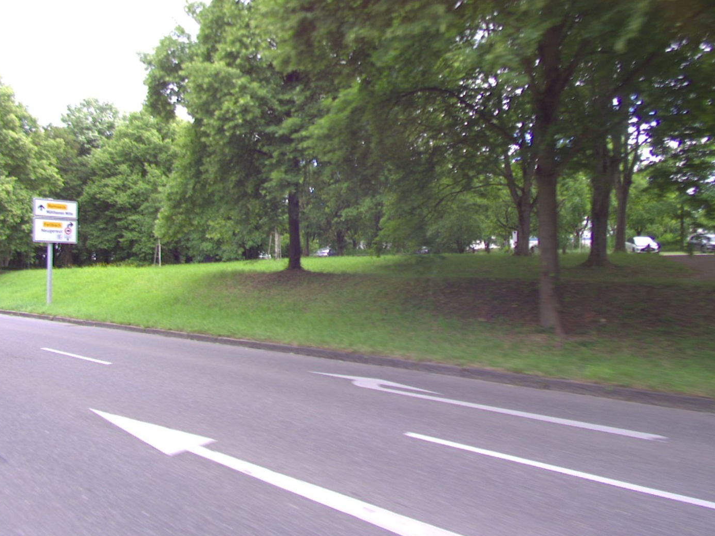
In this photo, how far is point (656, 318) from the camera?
10.2 metres

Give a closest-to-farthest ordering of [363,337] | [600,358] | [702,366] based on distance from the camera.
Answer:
[702,366] < [600,358] < [363,337]

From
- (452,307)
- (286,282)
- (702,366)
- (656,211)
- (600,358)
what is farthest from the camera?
(656,211)

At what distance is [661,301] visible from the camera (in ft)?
35.3

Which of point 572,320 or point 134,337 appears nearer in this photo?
point 572,320

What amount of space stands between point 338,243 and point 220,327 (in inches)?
1471

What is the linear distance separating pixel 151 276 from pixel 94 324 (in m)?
8.94

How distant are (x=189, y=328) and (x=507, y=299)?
7.72m

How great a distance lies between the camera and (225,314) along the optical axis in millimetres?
14330

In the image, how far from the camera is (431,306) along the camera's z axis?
12922 millimetres

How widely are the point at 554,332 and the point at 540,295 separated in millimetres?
2571

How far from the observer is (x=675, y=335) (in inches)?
366

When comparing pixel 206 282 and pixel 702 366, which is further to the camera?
pixel 206 282

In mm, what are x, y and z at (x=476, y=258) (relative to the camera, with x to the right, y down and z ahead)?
(5643, -436, 24990)

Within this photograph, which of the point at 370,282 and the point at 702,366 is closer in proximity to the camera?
the point at 702,366

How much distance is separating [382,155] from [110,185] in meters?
46.3

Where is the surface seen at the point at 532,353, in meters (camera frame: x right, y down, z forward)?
(2.85, 1.36, 8.61)

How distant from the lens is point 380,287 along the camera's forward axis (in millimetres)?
15097

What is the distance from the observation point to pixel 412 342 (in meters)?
9.25

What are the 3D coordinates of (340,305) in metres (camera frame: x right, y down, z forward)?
(-0.48, 1.02, 14.22)

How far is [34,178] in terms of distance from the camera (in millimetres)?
43806

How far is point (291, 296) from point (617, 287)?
29.6 ft

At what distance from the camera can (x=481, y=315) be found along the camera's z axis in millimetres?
11708
